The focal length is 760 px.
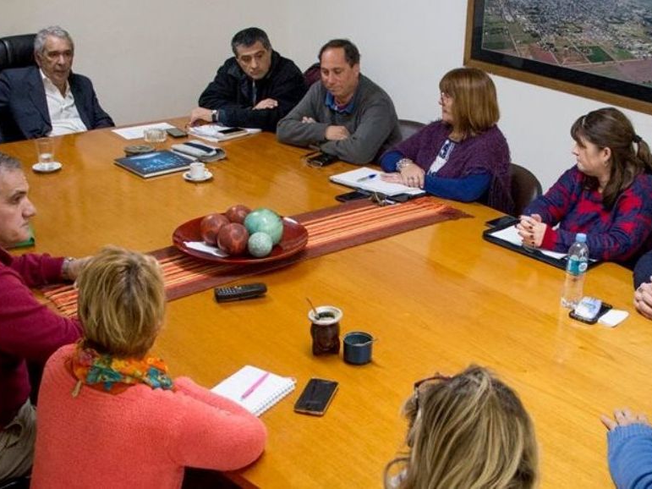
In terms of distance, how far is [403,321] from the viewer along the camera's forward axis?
6.52 ft

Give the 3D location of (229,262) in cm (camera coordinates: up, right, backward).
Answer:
(-5, -28, -224)

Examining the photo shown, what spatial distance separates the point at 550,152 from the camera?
12.7 ft

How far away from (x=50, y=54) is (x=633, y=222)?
2872 mm

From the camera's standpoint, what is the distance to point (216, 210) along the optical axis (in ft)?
8.95

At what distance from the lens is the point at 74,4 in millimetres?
4492

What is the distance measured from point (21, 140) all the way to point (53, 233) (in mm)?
1623

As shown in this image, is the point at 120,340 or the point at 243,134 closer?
the point at 120,340

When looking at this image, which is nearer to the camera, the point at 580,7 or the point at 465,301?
the point at 465,301

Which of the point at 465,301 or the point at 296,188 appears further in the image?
the point at 296,188

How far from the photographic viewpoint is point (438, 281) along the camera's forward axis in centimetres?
221

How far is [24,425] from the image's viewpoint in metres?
1.84

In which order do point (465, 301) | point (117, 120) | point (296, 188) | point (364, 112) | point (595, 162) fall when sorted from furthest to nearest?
point (117, 120) > point (364, 112) > point (296, 188) > point (595, 162) > point (465, 301)

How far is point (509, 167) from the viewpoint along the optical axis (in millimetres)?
2964

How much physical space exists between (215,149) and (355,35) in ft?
6.06

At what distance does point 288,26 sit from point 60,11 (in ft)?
5.24

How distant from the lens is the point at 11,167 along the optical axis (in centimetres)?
185

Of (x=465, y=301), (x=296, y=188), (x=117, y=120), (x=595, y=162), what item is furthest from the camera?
(x=117, y=120)

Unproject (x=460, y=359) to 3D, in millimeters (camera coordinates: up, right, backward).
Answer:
(-274, 320, -1813)

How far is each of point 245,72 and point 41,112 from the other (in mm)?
1057

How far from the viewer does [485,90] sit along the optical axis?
292 cm

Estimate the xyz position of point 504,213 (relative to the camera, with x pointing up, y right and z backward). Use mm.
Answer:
(115, 666, -2849)

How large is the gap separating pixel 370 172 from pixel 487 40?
1319 millimetres
